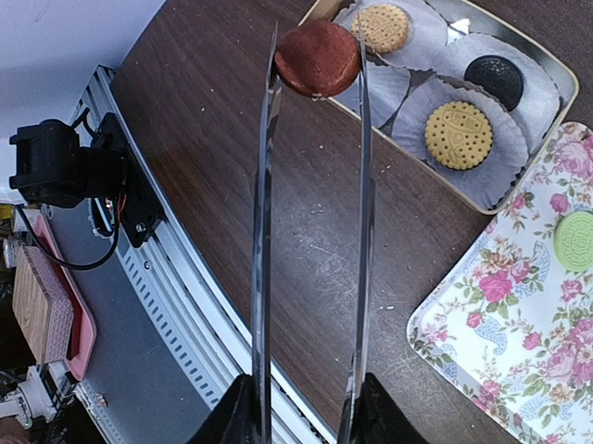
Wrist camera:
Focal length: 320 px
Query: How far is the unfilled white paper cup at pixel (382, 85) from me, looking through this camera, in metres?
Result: Somewhere near 0.222 metres.
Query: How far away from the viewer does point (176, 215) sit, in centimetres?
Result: Close to 33.1 centimetres.
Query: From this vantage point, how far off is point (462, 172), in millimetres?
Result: Maybe 202 millimetres.
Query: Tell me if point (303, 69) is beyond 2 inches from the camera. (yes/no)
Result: yes
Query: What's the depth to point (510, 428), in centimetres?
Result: 17.8 centimetres.
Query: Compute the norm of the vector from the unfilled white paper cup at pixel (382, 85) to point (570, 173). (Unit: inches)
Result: About 6.3 inches, straight-line.
